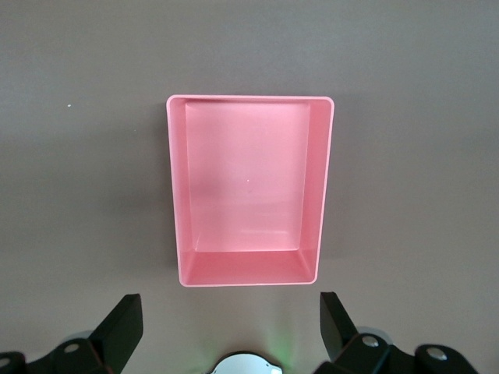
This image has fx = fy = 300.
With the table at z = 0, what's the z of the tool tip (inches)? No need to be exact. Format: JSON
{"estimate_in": 16}
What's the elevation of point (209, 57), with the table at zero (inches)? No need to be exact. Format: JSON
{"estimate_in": 0}
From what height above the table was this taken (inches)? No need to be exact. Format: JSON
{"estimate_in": 21}
